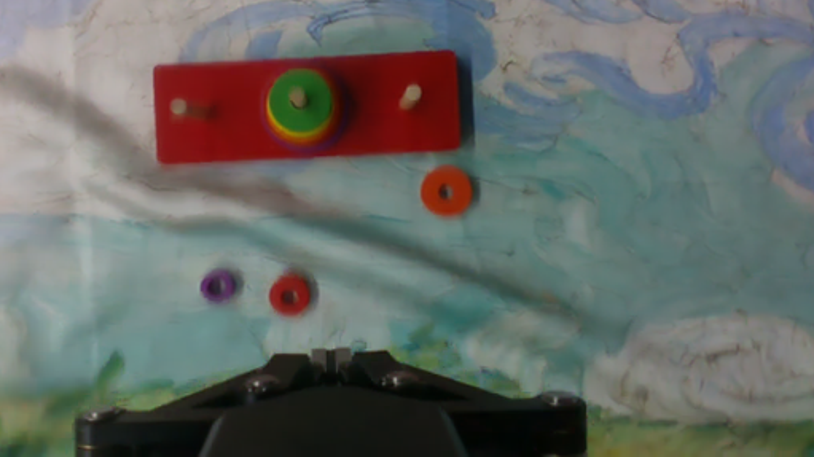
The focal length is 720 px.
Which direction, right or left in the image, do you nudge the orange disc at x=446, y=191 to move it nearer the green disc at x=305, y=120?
left
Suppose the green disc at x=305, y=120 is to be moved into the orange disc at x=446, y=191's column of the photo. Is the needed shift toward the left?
no
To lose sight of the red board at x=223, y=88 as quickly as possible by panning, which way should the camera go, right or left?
right
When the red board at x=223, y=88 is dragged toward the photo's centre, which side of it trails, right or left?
left
